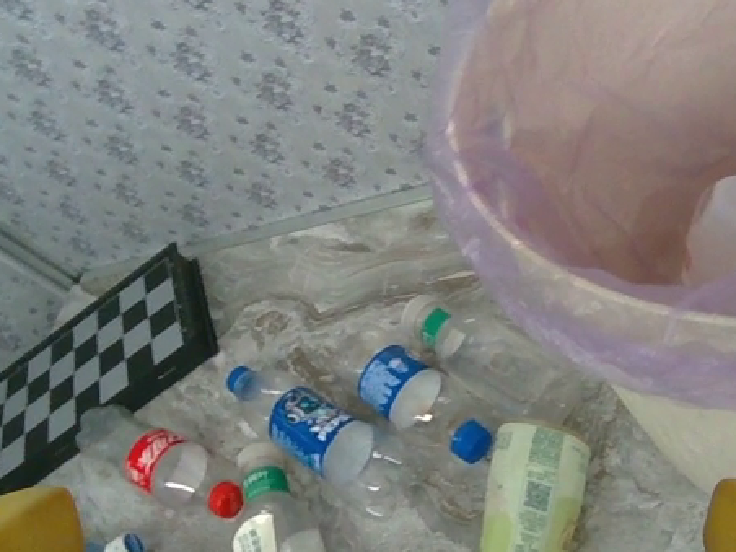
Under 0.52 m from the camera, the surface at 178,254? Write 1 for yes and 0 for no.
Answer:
0
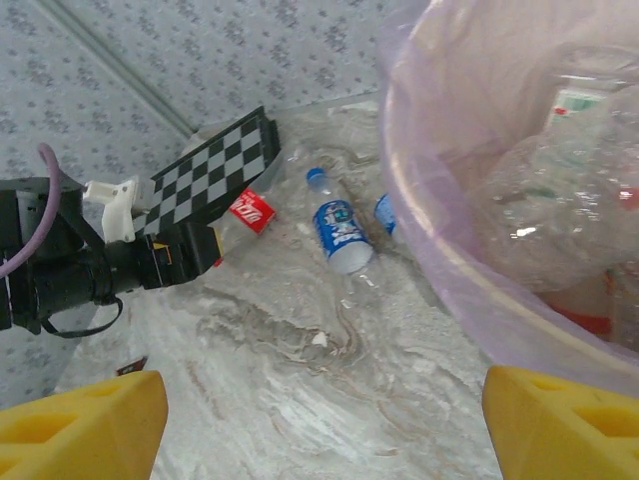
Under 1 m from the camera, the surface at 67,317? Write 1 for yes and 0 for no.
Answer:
1
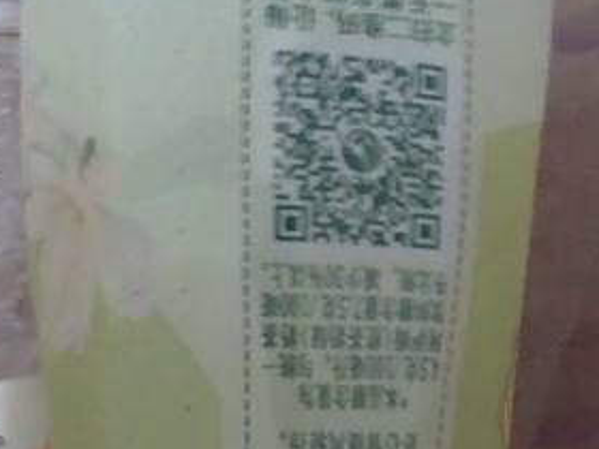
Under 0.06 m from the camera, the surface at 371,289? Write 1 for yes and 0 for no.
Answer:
0
